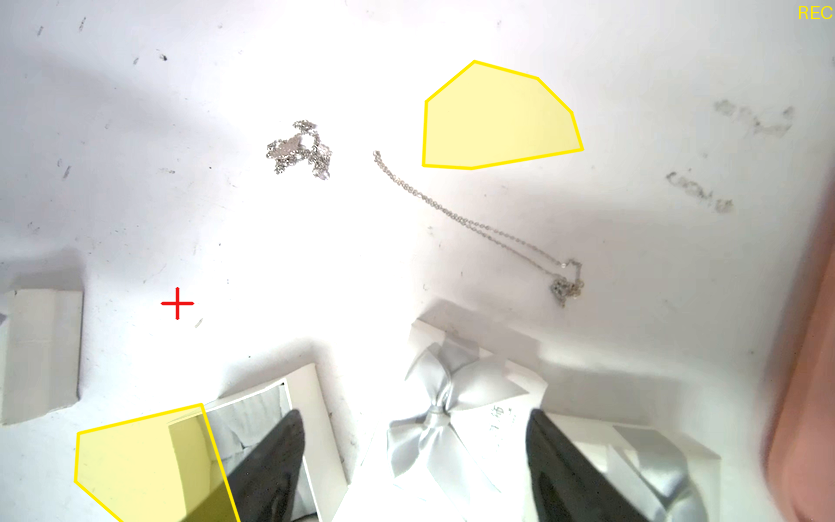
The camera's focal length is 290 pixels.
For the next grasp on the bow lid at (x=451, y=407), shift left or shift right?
Right
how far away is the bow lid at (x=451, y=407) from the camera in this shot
14.6 centimetres
